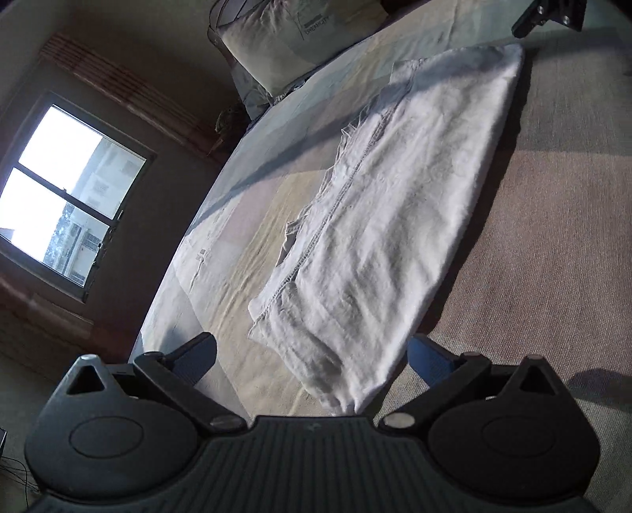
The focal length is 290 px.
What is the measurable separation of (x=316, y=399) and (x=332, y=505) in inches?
9.38

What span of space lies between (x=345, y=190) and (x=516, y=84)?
10.51 inches

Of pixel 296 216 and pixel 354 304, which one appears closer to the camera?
pixel 354 304

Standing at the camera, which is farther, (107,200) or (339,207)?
(107,200)

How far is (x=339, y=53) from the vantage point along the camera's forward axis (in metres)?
0.81

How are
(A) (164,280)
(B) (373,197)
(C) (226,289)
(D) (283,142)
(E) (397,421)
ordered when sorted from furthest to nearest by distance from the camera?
(A) (164,280) → (D) (283,142) → (C) (226,289) → (B) (373,197) → (E) (397,421)

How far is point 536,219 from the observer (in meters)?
0.17

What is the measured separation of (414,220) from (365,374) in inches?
5.89

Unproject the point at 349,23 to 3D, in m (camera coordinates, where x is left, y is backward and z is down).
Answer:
(-0.106, -0.660, -0.733)

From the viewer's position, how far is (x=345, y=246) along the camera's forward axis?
0.34 metres

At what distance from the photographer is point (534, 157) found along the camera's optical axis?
0.604ft

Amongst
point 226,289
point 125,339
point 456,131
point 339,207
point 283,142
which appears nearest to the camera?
point 456,131

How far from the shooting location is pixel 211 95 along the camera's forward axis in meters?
2.10

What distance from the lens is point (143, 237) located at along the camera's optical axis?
2.12m

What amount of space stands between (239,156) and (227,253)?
0.74 meters

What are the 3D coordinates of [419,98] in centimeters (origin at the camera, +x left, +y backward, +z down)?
(-15.0, -35.0, -23.7)

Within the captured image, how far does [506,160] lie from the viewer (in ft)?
0.69

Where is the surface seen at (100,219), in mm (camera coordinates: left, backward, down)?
(1822, -2012, -396)

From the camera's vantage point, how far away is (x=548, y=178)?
167mm

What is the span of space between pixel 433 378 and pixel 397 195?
0.786 ft

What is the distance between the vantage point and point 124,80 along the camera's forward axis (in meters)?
1.67

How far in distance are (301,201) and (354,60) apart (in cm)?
51.9
